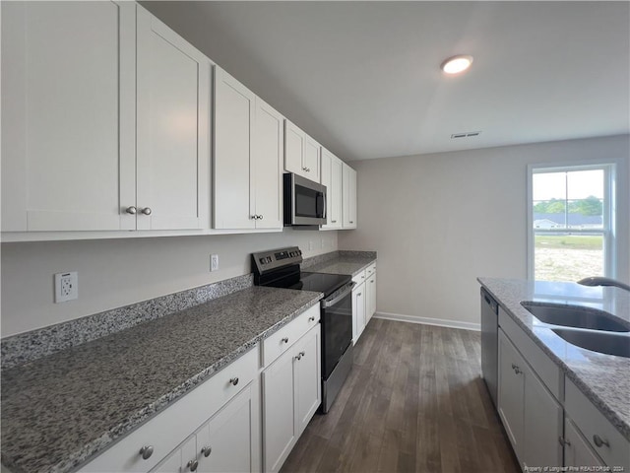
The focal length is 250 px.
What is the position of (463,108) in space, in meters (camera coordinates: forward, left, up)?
(2.31, -1.35, 1.16)

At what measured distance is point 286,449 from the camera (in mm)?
1443

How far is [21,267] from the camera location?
929 millimetres

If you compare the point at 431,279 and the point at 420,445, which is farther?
the point at 431,279

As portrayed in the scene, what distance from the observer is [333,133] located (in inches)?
115

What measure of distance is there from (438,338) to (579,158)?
2796mm

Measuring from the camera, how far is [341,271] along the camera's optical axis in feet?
9.25

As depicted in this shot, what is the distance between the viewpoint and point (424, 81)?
1.85 meters

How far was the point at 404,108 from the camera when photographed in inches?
90.3

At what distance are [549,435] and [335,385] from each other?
1341mm

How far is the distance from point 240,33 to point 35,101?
41.9 inches

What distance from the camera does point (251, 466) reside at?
45.9 inches

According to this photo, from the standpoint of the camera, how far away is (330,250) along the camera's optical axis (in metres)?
3.98

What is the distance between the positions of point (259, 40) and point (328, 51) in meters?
0.41

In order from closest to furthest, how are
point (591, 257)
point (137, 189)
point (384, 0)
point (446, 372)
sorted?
point (137, 189) < point (384, 0) < point (446, 372) < point (591, 257)

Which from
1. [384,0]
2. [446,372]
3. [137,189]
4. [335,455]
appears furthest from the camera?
[446,372]

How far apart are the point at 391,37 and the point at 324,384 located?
2.29 meters

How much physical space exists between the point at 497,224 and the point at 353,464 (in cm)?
331

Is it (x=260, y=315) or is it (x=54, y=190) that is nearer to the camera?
(x=54, y=190)

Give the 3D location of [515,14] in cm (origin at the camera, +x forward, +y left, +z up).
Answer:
(128, -101, 112)

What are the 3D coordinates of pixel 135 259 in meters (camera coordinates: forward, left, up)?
(1.31, 0.92, -0.12)

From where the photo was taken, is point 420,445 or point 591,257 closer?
point 420,445

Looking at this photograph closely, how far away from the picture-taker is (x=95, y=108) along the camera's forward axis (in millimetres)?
861
